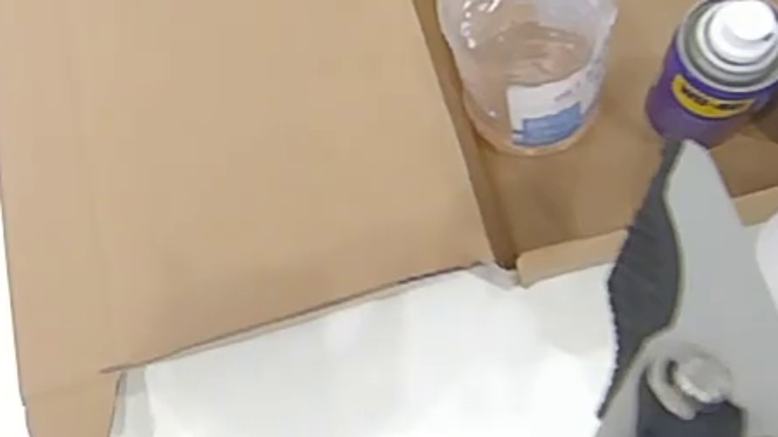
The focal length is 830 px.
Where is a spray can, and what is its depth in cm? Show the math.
Pixel: (732, 47)
Edges: (670, 49), (774, 95)
Size in the image = √((774 - 670)² + (95 - 49)²) = 114 px
Real size ≈ 4.4 cm
Depth = focal length · real size / size in the image = 830 · 4.4 / 114 = 32.0 cm
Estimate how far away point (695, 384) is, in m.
0.085
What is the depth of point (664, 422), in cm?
8.3
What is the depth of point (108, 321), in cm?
44.8
